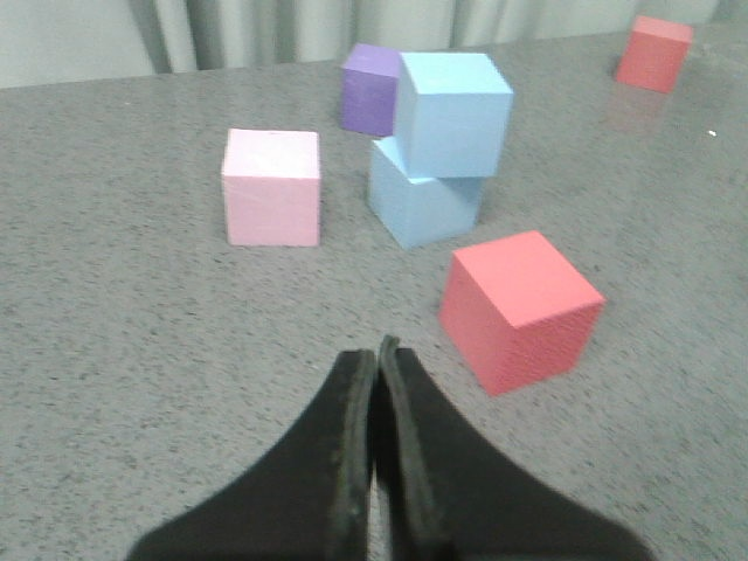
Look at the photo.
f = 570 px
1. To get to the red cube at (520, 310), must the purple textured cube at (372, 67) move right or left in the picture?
Right.
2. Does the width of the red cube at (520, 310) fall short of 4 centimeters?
No.
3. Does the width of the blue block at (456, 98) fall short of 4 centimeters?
No.
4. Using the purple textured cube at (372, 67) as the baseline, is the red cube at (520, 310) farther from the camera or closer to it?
Closer.
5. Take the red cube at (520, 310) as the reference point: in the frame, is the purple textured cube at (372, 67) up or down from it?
Up.
